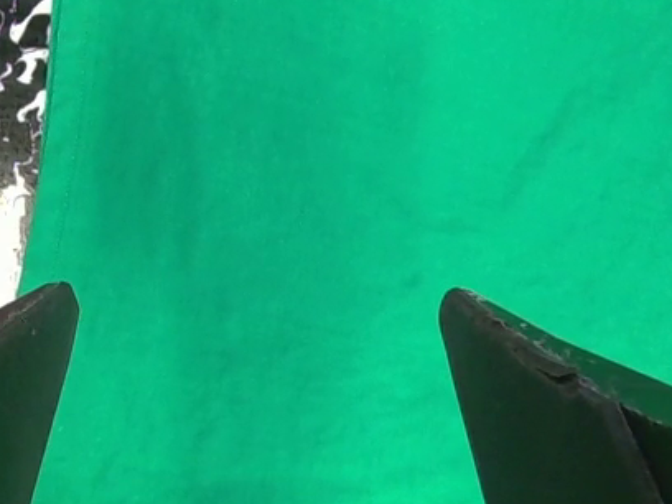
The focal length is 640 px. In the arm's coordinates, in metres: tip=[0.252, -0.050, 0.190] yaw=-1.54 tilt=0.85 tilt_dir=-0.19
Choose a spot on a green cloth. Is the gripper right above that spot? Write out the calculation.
Green cloth: pixel (379, 66)
Where the gripper would land: (176, 246)
Gap right in the picture ≈ 0.106 m
Gap up in the picture ≈ 0.095 m
Picture right, in the arm's axes = (cos(yaw), sin(yaw)) = (cos(-1.54), sin(-1.54)) = (0.031, -1.000)
Picture up, in the arm's axes = (-sin(yaw), cos(yaw)) = (1.000, 0.031)
Move = gap right × picture right + gap up × picture up = 0.106 × (0.031, -1.000) + 0.095 × (1.000, 0.031) = (0.098, -0.103) m
Goal = tip + move = (0.252, -0.050) + (0.098, -0.103) = (0.350, -0.153) m
Distance to move = √(0.098² + (-0.103)²) = 0.142 m
Lined up (within 0.02 m)? 0.142 ≥ 0.02, so no
